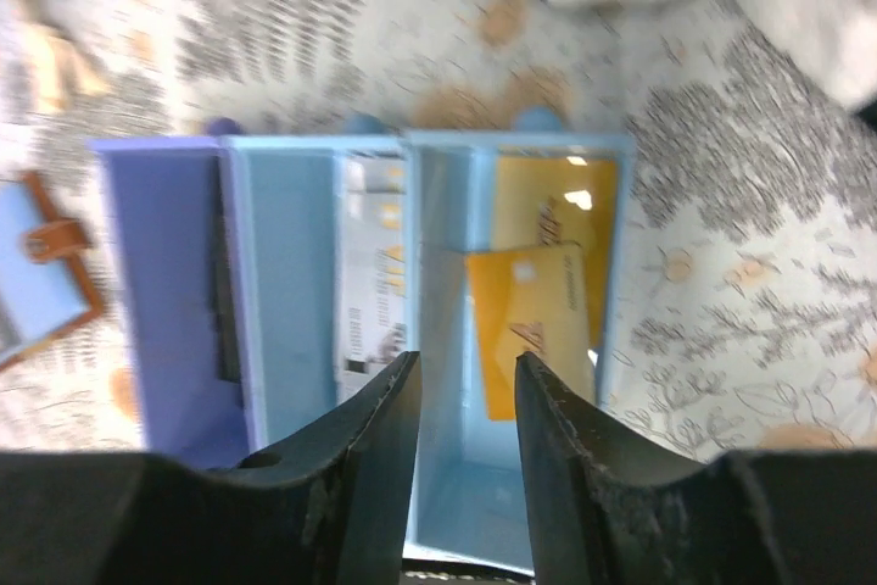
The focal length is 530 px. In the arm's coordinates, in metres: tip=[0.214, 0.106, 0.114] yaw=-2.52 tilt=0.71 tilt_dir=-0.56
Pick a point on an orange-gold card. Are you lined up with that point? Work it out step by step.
Orange-gold card: at (526, 280)
Where the gripper would land if lowered straight down: (541, 288)
Error right in the image ≈ -0.007 m
Error up in the image ≈ 0.004 m
Image right, in the arm's axes = (cos(yaw), sin(yaw)) = (cos(-2.52), sin(-2.52)) = (-0.813, -0.582)
Image up, in the arm's axes = (-sin(yaw), cos(yaw)) = (0.582, -0.813)
Move = error right * image right + error up * image up = -0.007 * (-0.813, -0.582) + 0.004 * (0.582, -0.813) = (0.008, 0.001) m
Goal = tip + move = (0.214, 0.106) + (0.008, 0.001) = (0.222, 0.107) m
Distance to move = sqrt(0.008^2 + 0.001^2) = 0.008 m
Lined up (within 0.02 m)? 0.008 < 0.02, so yes
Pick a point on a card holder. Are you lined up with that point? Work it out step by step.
Card holder: at (24, 297)
Where the gripper would land if lowered straight down: (541, 288)
Error right in the image ≈ -0.353 m
Error up in the image ≈ -0.026 m
Image right, in the arm's axes = (cos(yaw), sin(yaw)) = (cos(-2.52), sin(-2.52)) = (-0.813, -0.582)
Image up, in the arm's axes = (-sin(yaw), cos(yaw)) = (0.582, -0.813)
Move = error right * image right + error up * image up = -0.353 * (-0.813, -0.582) + (-0.026) * (0.582, -0.813) = (0.272, 0.227) m
Goal = tip + move = (0.214, 0.106) + (0.272, 0.227) = (0.486, 0.333) m
Distance to move = sqrt(0.272^2 + 0.227^2) = 0.354 m
Lined up (within 0.02 m)? 0.354 >= 0.02, so no
